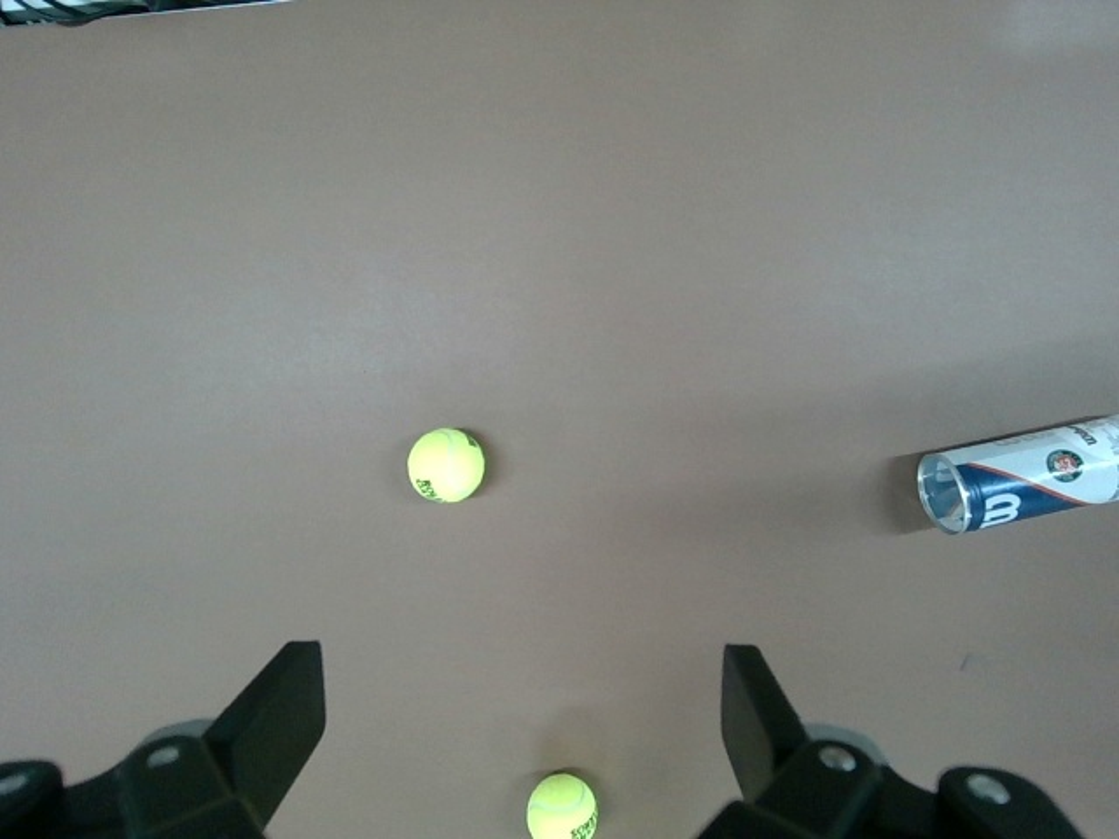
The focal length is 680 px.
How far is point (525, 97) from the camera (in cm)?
62.1
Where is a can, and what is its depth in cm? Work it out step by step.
Location: (1039, 472)
Endpoints: (1014, 435), (1031, 516)
Span in the image = √((1031 − 1014)² + (516 − 435)²) = 83 px
Physical span ≈ 7.3 cm
Depth = focal length × physical span ÷ span in the image = 680 × 7.3 ÷ 83 = 59.8 cm
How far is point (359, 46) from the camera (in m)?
0.617
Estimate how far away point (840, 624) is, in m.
0.664
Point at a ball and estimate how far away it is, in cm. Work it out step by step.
Location: (444, 462)
Endpoints: (408, 465), (483, 465)
Span in the image = 483 − 408 = 75 px
Physical span ≈ 6.6 cm
Depth = focal length × physical span ÷ span in the image = 680 × 6.6 ÷ 75 = 59.8 cm
